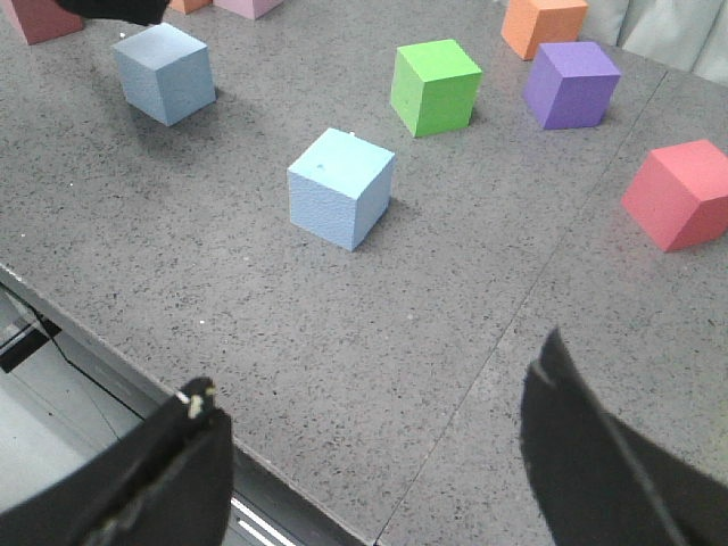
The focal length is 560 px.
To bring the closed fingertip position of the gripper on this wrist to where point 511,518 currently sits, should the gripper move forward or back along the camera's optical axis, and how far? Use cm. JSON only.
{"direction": "forward", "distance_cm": 20.8}

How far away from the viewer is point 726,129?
1.936ft

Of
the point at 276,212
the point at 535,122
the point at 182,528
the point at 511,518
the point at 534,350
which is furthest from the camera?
the point at 535,122

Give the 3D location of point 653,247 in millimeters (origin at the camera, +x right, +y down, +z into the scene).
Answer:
(245, -10, 472)

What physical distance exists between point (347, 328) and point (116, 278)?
17.3 centimetres

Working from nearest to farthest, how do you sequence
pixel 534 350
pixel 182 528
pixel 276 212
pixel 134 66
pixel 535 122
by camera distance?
pixel 182 528
pixel 534 350
pixel 276 212
pixel 134 66
pixel 535 122

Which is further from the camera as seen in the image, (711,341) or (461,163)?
(461,163)

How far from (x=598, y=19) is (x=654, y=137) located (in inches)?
7.71

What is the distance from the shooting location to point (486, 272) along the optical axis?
0.44 metres

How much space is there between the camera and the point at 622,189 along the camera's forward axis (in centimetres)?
51.6

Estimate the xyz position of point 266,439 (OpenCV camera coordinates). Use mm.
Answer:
(-57, 110, 344)

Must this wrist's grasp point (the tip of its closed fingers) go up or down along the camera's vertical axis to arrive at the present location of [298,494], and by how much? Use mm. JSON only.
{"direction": "down", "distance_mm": 104}

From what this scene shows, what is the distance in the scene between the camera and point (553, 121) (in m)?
0.56

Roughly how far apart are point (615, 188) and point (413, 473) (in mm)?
333

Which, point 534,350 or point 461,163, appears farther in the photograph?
point 461,163

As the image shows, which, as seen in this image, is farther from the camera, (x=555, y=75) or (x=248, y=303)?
(x=555, y=75)

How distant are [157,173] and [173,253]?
9.5 cm

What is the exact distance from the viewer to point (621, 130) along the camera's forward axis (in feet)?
1.89

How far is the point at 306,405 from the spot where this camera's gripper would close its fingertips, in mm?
254

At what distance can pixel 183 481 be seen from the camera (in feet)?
0.30

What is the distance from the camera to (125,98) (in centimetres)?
55.2

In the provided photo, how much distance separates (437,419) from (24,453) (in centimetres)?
106.9

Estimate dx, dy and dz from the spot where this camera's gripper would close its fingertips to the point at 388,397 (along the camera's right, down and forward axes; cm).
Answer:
(1.5, 5.8, 25.1)

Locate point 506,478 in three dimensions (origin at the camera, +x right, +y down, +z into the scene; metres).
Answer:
(0.088, 0.131, 0.339)

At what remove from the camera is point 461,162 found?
52.6 centimetres

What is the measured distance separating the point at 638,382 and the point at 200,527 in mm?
364

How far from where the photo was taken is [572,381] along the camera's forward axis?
0.10m
